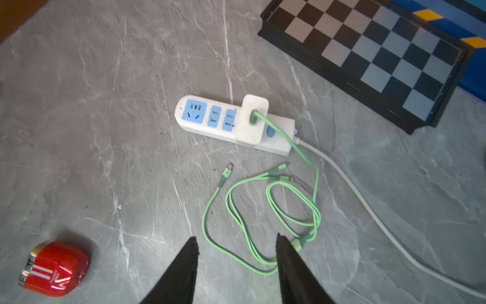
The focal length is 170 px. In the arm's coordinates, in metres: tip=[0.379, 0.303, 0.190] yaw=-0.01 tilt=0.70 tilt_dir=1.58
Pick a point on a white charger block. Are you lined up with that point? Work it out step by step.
White charger block: at (248, 132)
Spot straight below the gripper: (240, 212)
Error right in the image ~ 0.009 m
Error up in the image ~ 0.093 m
Image right, in the arm's axes = (cos(yaw), sin(yaw)) = (cos(-0.01), sin(-0.01)) = (1.000, -0.010)
Image up, in the arm's axes = (-sin(yaw), cos(yaw)) = (0.010, 1.000)
Move = error right * image right + error up * image up = 0.009 * (1.000, -0.010) + 0.093 * (0.010, 1.000) = (0.010, 0.093) m
Goal = tip + move = (0.379, 0.303) + (0.010, 0.093) = (0.389, 0.396) m
Distance to move = sqrt(0.010**2 + 0.093**2) = 0.094 m
Lined up (within 0.02 m)? 0.094 >= 0.02, so no
